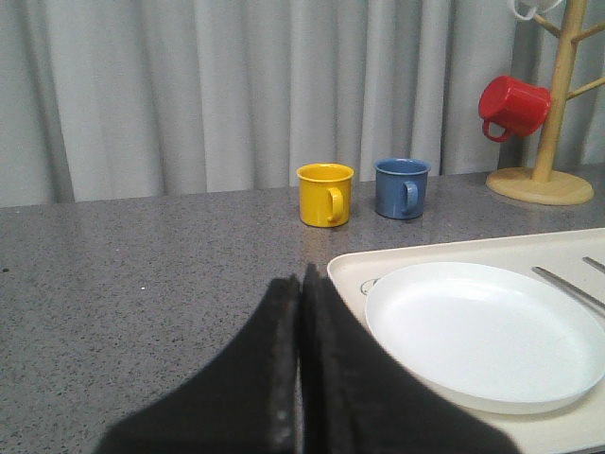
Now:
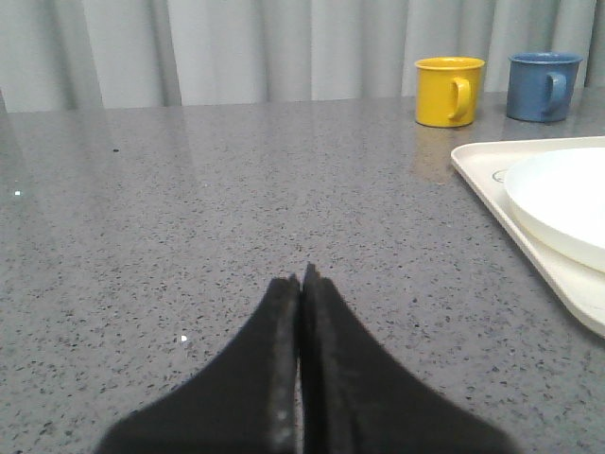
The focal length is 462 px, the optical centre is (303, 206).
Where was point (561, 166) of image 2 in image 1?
[411, 280]
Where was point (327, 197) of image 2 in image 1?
[220, 321]
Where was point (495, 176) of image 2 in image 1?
[363, 288]
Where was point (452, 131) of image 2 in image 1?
[331, 232]
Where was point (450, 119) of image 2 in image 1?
[329, 221]
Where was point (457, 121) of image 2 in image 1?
[334, 222]
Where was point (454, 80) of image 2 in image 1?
[328, 191]
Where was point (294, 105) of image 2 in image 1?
[190, 199]
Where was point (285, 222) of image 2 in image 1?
[181, 358]
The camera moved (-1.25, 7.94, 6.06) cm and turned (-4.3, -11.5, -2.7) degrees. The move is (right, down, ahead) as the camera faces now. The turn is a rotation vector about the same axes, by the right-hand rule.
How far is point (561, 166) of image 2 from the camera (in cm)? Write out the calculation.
Match in image 1: (411, 280)
Lens distortion: small
Without the rotation = (411, 280) rotated by (4.3, 11.5, 2.7) degrees = (510, 256)
Shift in y = 256 - 166 = 90 px
Pixels from centre = 256 - 206 = 50 px
Depth = (focal length * move down - pixels from centre * move ahead) / shift = (462 * 7.94 - 50 * 6.06) / 90 = (3668.28 - 303) / 90 = 3365.28 / 90 = 37.4 cm
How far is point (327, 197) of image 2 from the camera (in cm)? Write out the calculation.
Match in image 1: (220, 321)
Lens distortion: small
Without the rotation = (220, 321) rotated by (4.3, 11.5, 2.7) degrees = (310, 281)
Shift in y = 281 - 197 = 84 px
Pixels from centre = 281 - 206 = 75 px
Depth = (focal length * move down - pixels from centre * move ahead) / shift = (462 * 7.94 - 75 * 6.06) / 84 = (3668.28 - 454.5) / 84 = 3213.78 / 84 = 38.3 cm
